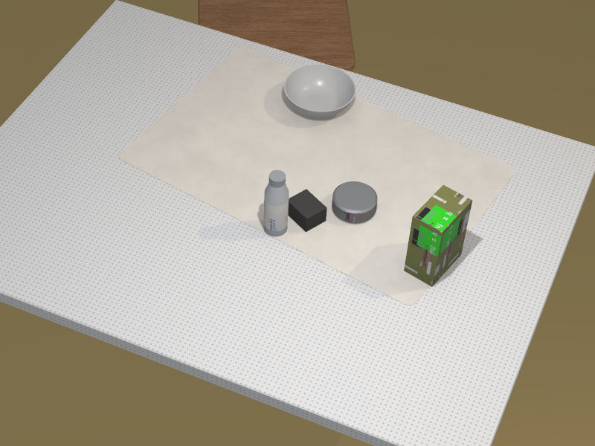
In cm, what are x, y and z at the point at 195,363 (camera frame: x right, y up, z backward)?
(-17.3, -23.8, -203.9)

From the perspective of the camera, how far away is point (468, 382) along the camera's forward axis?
2.035 meters

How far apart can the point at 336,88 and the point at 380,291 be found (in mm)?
539

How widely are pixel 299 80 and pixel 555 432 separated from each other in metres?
1.217

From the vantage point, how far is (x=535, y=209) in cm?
231.9

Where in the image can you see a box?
(306, 210)

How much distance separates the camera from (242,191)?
91.37 inches

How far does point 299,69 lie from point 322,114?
0.136 m

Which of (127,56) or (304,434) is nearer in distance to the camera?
(127,56)

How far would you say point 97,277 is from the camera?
2.160m

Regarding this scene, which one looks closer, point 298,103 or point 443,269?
point 443,269

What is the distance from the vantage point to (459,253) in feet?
7.272

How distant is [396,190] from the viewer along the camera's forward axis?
2339 millimetres

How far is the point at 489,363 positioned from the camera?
2.063 m

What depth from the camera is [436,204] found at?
6.935 feet

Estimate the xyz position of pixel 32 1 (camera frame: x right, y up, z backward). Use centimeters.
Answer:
(-93.4, 78.2, -424.9)

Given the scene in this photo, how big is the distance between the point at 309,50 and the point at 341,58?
0.095 meters
